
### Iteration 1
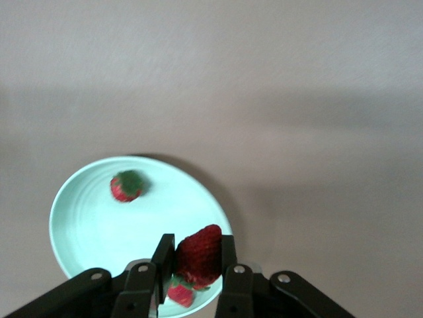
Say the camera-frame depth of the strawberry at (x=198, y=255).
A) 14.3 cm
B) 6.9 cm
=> A) 14.3 cm
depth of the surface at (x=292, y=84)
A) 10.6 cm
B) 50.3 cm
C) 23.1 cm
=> C) 23.1 cm
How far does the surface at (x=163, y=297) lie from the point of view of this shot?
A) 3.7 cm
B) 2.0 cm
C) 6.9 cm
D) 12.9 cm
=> D) 12.9 cm

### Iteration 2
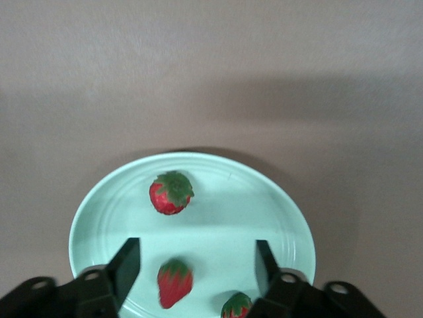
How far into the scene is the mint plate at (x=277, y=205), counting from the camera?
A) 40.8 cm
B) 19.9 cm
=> B) 19.9 cm
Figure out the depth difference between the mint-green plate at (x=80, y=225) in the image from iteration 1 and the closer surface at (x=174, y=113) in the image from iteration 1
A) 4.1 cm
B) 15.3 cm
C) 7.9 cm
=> A) 4.1 cm
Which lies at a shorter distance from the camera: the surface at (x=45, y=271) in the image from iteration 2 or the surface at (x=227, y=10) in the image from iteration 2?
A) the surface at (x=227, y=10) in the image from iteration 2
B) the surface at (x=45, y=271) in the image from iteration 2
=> A) the surface at (x=227, y=10) in the image from iteration 2
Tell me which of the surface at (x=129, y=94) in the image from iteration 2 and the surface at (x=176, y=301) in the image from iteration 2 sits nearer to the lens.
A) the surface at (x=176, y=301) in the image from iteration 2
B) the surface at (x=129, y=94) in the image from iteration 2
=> B) the surface at (x=129, y=94) in the image from iteration 2
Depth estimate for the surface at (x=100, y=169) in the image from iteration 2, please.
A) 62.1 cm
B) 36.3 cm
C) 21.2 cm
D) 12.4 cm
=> C) 21.2 cm
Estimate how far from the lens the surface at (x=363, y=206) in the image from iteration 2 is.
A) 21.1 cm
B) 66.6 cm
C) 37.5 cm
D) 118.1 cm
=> A) 21.1 cm
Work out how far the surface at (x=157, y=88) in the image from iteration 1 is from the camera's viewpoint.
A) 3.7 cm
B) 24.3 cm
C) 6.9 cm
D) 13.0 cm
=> B) 24.3 cm
